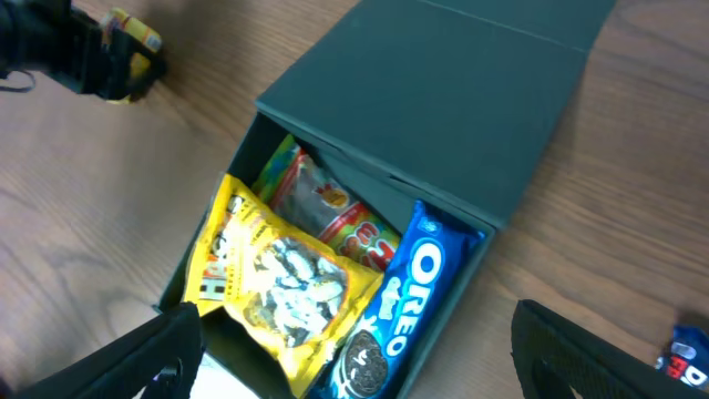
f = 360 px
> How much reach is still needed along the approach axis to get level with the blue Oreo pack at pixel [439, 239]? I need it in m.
0.156 meters
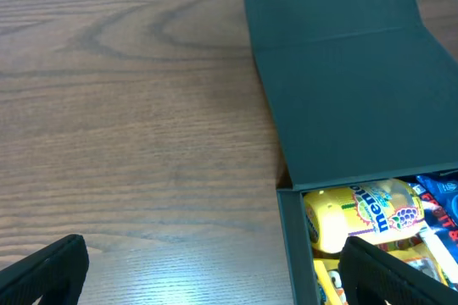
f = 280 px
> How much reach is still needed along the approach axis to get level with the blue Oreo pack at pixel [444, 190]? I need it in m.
0.147 meters
